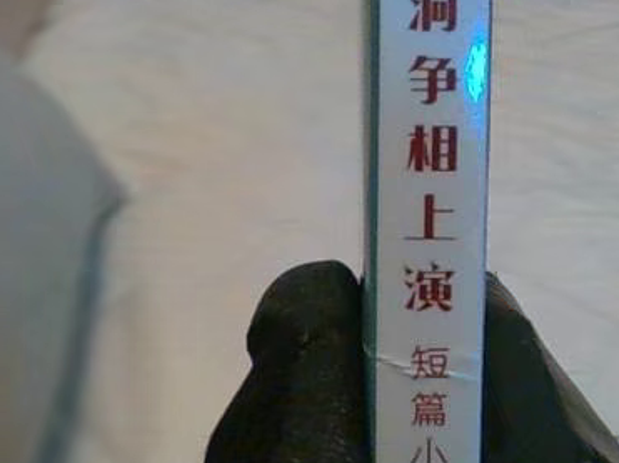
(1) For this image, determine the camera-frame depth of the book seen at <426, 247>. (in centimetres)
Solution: 6.2 centimetres
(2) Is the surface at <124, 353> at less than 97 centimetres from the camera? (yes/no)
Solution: yes
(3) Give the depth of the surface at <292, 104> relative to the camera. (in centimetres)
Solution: 64.0 centimetres
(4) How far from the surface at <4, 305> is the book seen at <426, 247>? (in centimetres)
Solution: 28.7 centimetres
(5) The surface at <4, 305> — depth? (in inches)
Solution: 12.1 inches
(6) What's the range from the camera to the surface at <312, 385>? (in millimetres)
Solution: 68 millimetres
